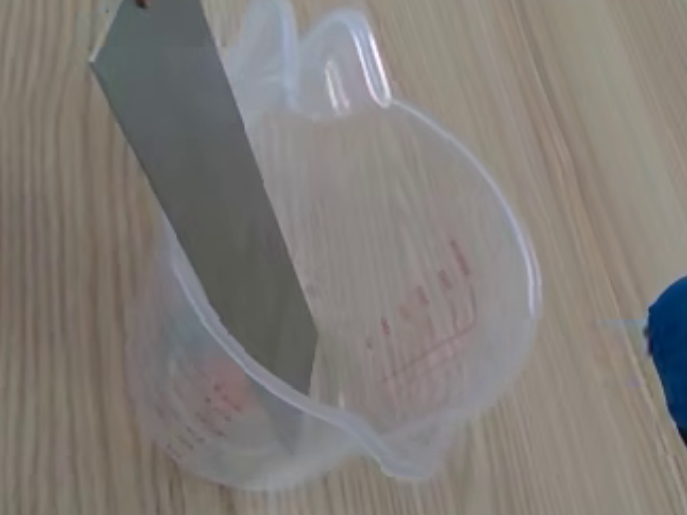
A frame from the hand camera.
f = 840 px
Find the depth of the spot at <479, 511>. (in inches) 10.7
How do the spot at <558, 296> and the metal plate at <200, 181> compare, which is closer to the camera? metal plate at <200, 181>
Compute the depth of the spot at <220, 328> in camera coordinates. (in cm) 16.8
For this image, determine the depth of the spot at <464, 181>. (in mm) 222
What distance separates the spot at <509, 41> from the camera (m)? 0.405
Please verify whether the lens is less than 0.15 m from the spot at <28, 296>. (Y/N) N.
